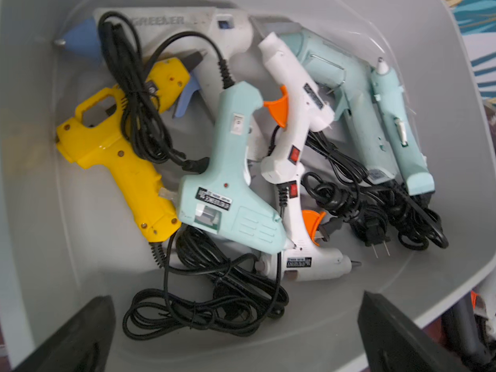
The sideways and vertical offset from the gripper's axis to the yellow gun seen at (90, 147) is 10.4 centimeters to the left and 0.7 centimeters up.
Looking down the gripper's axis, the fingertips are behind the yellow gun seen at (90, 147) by 10.9 centimeters.
